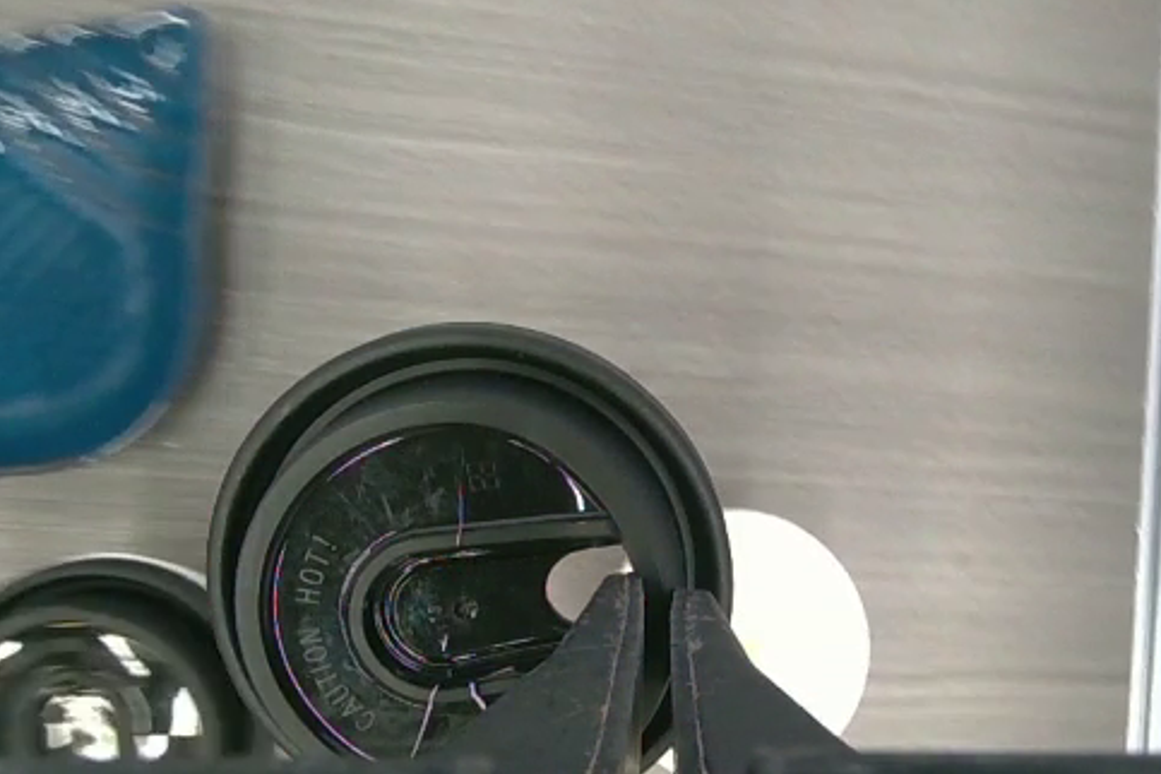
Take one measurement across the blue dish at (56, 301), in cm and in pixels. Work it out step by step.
Physical size ≈ 15.3 cm
Edge pixels: (55, 30), (55, 462)
Size in the image = 462 − 30 = 432 px
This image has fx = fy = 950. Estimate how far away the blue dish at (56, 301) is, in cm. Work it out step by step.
Depth = focal length × physical size / size in the image = 950 × 15.3 / 432 = 33.6 cm
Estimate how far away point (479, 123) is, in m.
0.381
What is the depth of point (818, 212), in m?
0.406
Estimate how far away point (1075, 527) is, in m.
0.427
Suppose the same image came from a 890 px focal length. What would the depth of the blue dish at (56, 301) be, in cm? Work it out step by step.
Depth = focal length × physical size / size in the image = 890 × 15.3 / 432 = 31.5 cm
